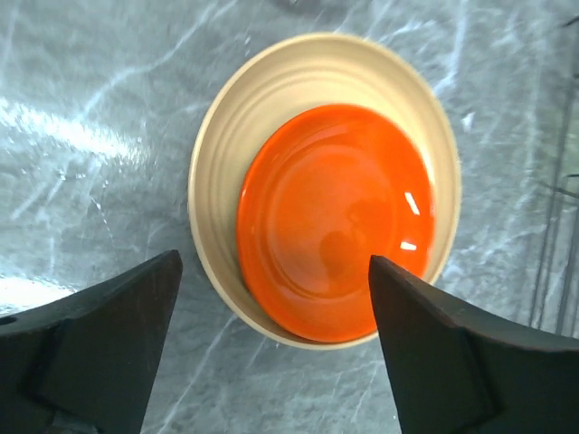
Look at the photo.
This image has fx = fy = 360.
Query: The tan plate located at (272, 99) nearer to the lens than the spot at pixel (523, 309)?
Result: Yes.
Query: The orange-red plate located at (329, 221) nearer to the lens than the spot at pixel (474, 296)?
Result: Yes.
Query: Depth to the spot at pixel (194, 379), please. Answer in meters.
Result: 0.222m.
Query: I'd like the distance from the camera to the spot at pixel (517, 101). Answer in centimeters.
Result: 32.9cm.
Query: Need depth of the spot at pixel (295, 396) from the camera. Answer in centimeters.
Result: 25.3cm.
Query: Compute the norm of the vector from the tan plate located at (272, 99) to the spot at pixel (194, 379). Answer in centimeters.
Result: 18.2cm.
